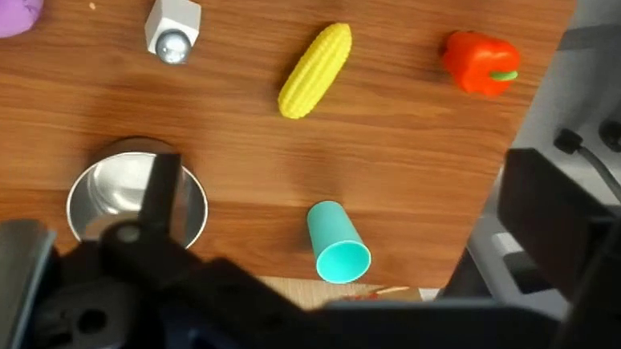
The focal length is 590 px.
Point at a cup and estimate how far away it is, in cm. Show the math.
Location: (341, 252)
Opposite edges: (311, 209), (354, 279)
Size in pixels = sqrt((354 - 311)**2 + (279 - 209)**2) = 82 px
True size ~ 7.8 cm
Distance = focal length * true size / size in pixels = 590 * 7.8 / 82 = 56.1 cm
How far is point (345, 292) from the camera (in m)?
0.67
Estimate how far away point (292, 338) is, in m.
0.08
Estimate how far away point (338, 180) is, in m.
0.58
